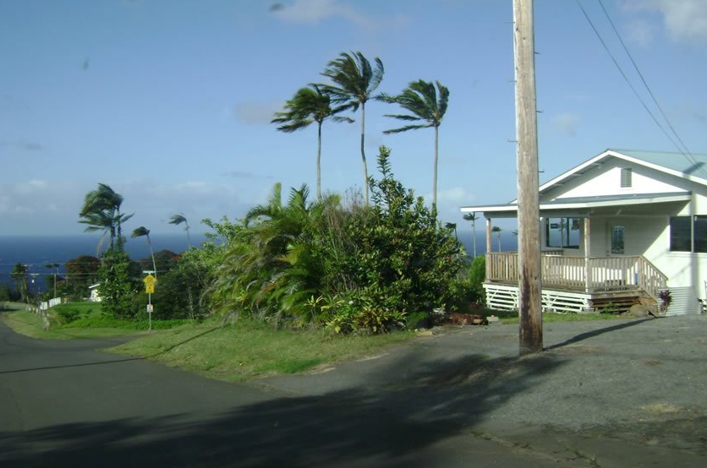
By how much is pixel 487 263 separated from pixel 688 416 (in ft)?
56.4

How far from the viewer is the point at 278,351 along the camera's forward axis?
14796 mm

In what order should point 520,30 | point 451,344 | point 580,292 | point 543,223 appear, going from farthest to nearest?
point 543,223 > point 580,292 > point 451,344 > point 520,30

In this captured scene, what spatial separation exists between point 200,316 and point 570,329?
992 inches

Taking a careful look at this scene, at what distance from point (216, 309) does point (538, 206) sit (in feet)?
40.2

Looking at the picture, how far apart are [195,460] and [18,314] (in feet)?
222

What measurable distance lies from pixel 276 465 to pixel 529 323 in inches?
211

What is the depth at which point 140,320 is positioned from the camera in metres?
41.1

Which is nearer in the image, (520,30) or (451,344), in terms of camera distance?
(520,30)

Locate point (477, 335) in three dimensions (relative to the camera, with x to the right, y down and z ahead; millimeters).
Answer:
(2496, 2054, 13637)

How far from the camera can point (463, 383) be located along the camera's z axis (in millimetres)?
10171

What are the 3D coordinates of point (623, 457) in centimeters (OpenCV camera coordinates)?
(255, 211, 639)

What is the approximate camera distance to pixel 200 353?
16.9 meters

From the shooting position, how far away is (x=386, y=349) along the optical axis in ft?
43.6

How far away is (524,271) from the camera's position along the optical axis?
1047 centimetres

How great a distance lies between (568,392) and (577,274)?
1285cm

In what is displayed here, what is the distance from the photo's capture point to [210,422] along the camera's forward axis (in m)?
9.06

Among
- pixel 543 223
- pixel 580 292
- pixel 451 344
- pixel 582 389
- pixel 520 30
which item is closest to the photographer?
pixel 582 389

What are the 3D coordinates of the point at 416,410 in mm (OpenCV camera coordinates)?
(859, 2405, 9235)

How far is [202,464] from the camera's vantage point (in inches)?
274

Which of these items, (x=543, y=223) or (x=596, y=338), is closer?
(x=596, y=338)

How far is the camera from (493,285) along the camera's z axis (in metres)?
24.4

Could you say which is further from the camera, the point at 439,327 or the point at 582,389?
the point at 439,327
